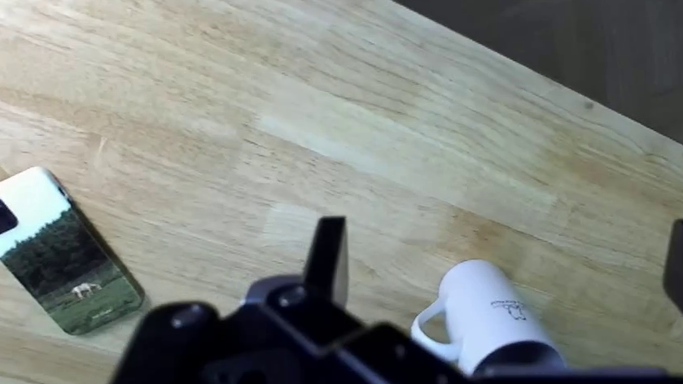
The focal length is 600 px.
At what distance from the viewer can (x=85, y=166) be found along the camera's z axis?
0.495 meters

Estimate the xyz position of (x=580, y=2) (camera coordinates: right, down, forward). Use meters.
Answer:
(0.491, -0.391, 1.173)

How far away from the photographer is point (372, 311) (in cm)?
58.3

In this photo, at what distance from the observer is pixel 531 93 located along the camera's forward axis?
49.9 centimetres

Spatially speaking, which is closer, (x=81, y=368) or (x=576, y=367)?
(x=81, y=368)

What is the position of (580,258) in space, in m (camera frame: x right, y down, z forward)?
(0.239, 0.067, 0.579)

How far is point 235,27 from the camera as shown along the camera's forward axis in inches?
17.98

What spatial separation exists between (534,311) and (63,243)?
44.1cm

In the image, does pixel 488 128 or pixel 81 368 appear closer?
pixel 488 128

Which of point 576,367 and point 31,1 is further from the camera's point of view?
point 576,367

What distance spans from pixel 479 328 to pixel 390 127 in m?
0.181

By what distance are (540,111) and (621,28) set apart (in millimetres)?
858

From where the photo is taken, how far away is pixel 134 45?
1.500ft

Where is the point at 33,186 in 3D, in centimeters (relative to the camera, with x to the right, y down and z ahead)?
(-23.8, -0.5, 49.1)

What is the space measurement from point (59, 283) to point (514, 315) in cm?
37.9

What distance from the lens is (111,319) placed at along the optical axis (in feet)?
1.804

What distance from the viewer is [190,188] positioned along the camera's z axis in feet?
1.676

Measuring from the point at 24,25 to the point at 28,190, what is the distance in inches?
5.03

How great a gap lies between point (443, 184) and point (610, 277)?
217 millimetres

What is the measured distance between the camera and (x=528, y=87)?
1.627 ft

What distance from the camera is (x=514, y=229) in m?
0.558

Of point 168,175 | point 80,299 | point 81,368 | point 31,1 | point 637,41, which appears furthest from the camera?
point 637,41

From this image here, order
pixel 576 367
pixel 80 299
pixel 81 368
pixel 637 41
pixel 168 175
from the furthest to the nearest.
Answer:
pixel 637 41 > pixel 576 367 > pixel 81 368 > pixel 80 299 > pixel 168 175
